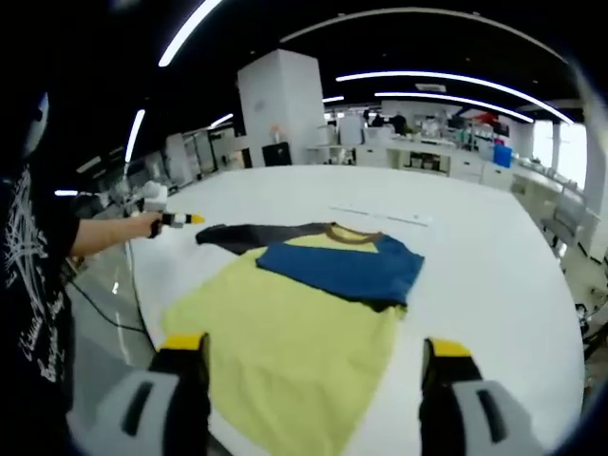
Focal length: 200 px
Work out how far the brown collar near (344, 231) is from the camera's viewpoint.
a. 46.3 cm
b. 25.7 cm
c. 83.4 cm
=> a
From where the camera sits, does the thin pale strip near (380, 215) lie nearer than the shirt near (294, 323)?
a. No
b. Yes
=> a
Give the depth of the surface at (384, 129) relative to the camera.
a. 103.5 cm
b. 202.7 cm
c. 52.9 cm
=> b
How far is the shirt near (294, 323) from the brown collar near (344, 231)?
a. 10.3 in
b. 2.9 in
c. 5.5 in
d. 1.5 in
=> a
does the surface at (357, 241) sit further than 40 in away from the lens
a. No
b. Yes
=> a
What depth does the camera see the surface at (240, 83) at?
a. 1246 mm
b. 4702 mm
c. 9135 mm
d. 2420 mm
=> d
